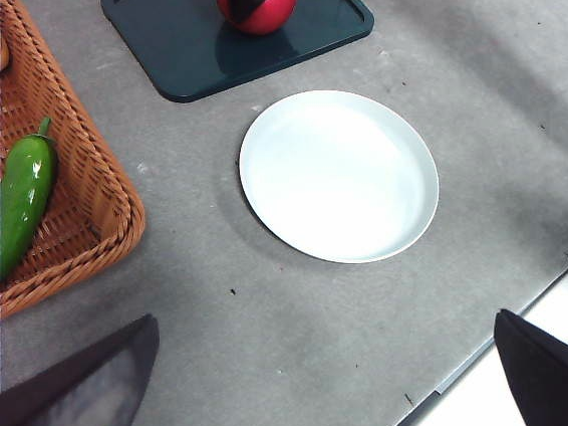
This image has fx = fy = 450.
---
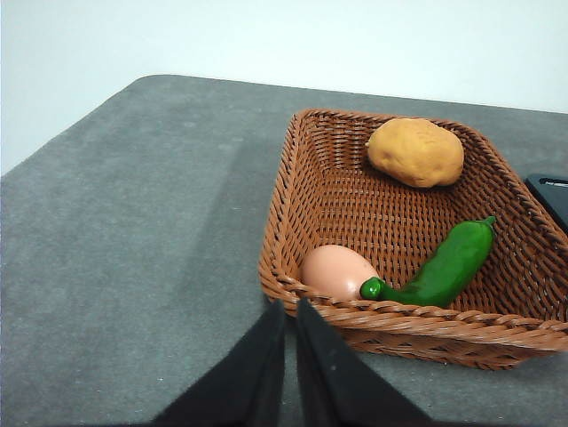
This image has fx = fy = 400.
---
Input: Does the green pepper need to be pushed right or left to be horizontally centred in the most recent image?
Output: left
